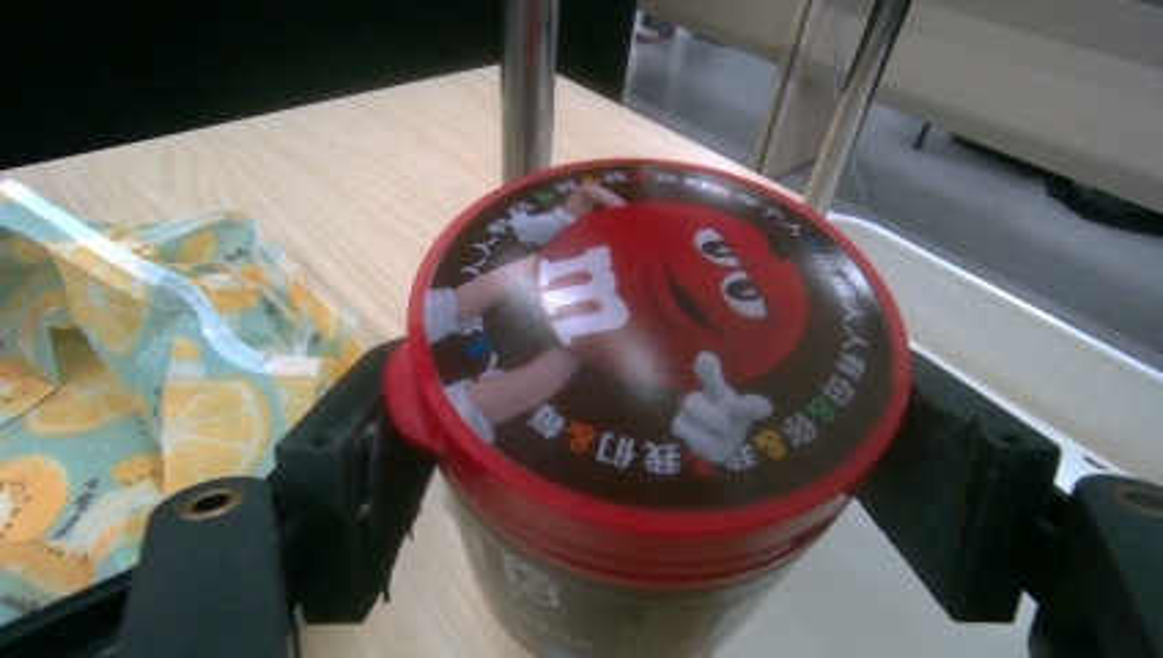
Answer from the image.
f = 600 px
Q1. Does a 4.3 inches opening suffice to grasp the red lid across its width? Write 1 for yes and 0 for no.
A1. 1

